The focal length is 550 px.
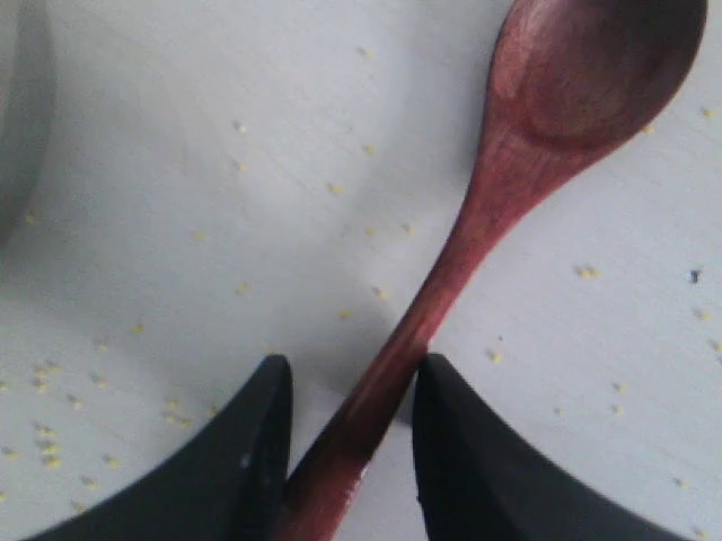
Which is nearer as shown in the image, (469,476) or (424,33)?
(469,476)

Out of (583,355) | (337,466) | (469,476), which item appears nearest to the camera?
(469,476)

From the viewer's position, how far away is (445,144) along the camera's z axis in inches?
5.24

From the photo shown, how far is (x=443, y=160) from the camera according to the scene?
0.13 meters

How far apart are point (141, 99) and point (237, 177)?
3.0 cm

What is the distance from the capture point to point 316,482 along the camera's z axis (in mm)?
106

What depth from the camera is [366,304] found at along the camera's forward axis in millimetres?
131

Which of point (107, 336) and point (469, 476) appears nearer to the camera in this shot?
point (469, 476)

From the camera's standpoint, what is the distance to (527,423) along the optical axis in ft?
0.42

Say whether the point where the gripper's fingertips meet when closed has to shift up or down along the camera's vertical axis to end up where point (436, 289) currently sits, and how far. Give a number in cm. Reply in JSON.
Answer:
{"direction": "up", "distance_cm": 2.3}

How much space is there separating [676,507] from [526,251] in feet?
0.22

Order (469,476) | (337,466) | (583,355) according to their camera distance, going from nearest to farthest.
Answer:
(469,476) < (337,466) < (583,355)

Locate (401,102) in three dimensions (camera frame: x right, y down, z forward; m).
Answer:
(0.010, -0.035, 0.134)

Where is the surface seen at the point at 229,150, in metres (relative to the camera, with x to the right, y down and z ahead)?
(-0.031, -0.023, 0.134)

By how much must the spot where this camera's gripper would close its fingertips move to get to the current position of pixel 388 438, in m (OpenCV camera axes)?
(0.007, 0.013, 0.009)

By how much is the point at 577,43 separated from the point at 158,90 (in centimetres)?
9.5

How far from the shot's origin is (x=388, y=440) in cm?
12.9

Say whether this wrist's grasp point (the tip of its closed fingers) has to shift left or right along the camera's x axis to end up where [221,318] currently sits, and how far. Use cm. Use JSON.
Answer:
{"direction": "left", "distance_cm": 3.2}

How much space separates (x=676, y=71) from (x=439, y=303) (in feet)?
0.22

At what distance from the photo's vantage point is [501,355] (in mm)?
130

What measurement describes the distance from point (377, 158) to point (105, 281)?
0.233ft

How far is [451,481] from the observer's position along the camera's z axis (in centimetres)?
8.6

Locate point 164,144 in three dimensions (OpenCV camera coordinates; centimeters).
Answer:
(-4.7, -2.5, 13.5)

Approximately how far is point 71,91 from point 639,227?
5.47 inches

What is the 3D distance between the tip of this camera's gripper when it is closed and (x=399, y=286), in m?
0.03

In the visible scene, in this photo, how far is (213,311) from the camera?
0.13 metres

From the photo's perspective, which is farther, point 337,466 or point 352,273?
point 352,273
